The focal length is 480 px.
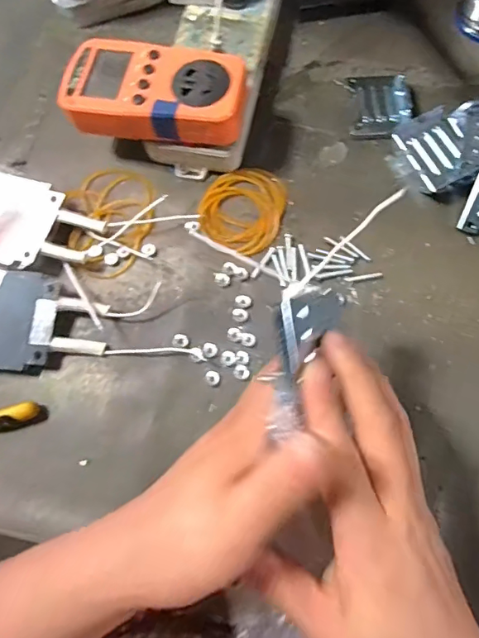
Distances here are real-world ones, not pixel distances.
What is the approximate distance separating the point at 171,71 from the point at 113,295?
16.7 centimetres

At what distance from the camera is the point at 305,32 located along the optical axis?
1.334ft

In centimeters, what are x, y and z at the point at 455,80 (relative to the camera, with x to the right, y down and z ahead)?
(18.7, -20.7, 38.4)

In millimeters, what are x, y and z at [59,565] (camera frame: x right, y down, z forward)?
(-76, 103, 229)

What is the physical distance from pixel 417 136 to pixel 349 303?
5.69 inches

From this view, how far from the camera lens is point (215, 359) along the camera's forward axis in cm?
33.9

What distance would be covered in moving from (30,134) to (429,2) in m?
0.375

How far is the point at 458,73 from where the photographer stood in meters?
0.386

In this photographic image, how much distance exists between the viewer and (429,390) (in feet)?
1.058

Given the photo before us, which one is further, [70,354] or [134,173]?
[134,173]

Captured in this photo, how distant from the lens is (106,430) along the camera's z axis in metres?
0.337

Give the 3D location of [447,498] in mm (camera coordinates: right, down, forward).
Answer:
(128, 108, 308)

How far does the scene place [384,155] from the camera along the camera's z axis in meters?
0.368

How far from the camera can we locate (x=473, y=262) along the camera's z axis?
342 millimetres

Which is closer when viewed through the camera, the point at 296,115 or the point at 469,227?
the point at 469,227

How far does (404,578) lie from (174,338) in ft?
0.648

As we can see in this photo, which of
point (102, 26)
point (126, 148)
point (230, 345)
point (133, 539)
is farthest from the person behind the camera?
point (102, 26)

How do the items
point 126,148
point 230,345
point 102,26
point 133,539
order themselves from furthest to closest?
point 102,26, point 126,148, point 230,345, point 133,539

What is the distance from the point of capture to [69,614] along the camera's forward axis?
22.1 cm

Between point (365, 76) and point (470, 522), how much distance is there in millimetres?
342

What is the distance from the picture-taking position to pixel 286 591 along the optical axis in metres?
0.223

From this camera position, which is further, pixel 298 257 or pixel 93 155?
pixel 93 155
